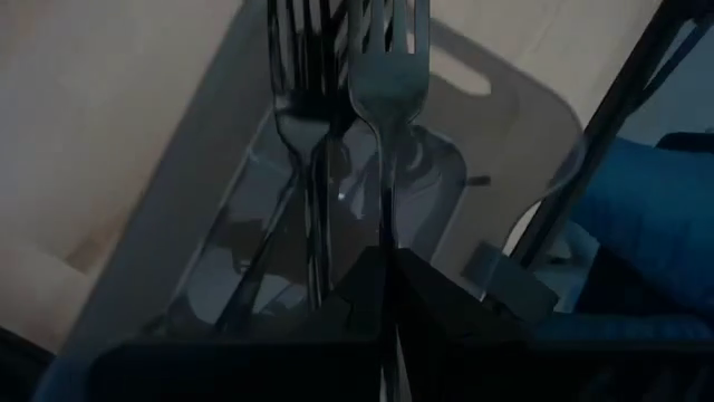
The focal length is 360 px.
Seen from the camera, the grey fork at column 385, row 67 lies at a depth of 105 mm.
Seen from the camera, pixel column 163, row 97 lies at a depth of 197 mm.
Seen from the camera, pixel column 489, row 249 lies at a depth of 227 mm.
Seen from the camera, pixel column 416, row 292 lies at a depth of 76 mm.
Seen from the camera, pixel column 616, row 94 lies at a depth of 242 mm.
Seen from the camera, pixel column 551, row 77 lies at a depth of 235 mm.
